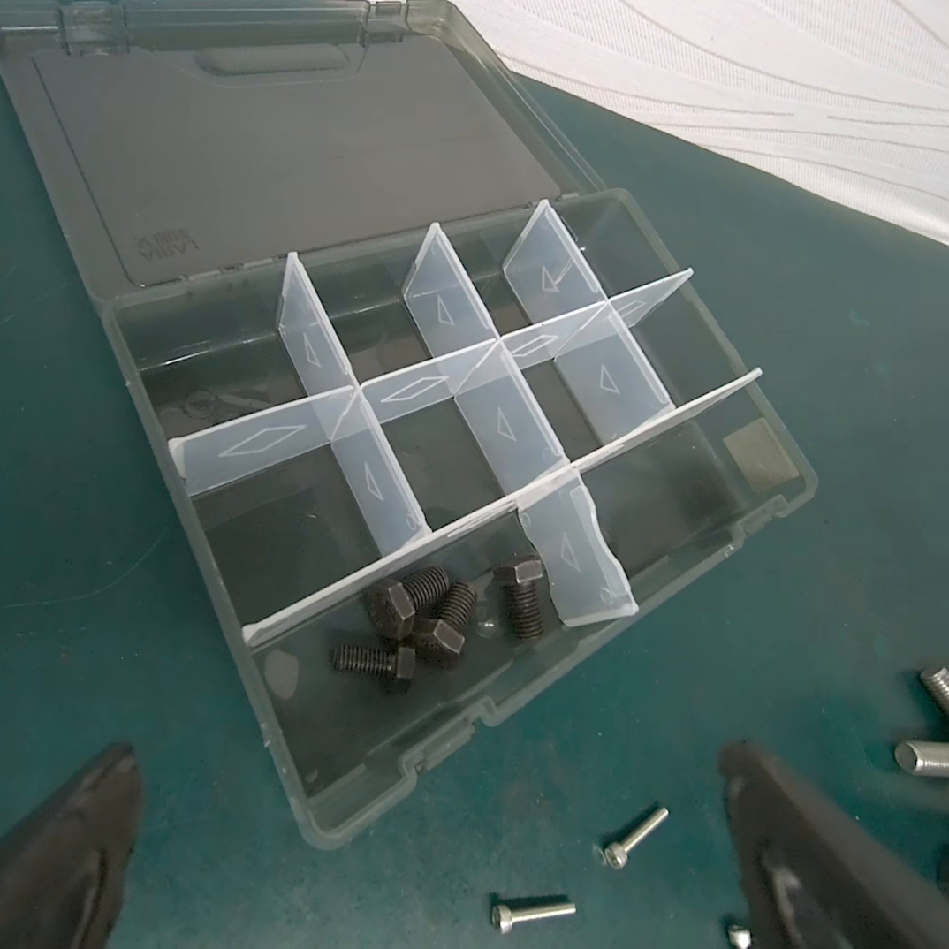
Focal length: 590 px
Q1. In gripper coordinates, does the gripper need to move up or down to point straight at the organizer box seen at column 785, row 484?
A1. down

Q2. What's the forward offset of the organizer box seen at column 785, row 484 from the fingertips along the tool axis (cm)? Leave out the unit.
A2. 21.1

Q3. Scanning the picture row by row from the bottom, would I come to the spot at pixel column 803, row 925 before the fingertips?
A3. yes

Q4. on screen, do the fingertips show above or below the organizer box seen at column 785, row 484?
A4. below

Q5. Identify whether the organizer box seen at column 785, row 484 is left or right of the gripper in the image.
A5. right

